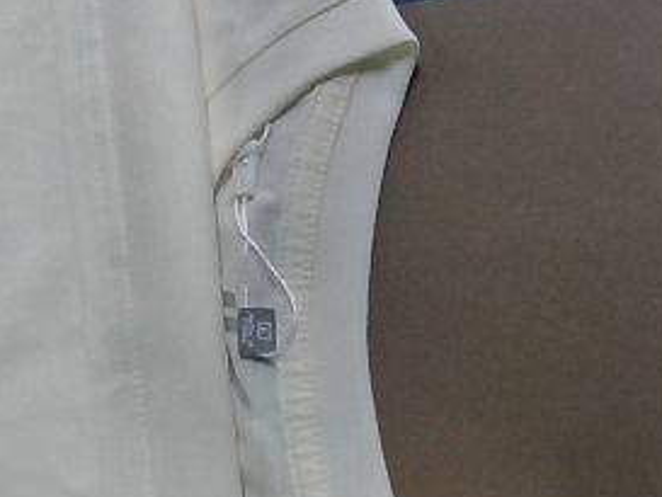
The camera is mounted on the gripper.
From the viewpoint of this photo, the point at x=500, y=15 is 0.33m away.
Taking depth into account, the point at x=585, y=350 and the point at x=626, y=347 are 0.01m apart.
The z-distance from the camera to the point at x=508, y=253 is 0.32m.
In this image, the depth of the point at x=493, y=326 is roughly 0.31m.
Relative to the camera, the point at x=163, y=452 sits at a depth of 0.33m.
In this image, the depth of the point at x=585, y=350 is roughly 0.30m.
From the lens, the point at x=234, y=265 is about 0.34m away.
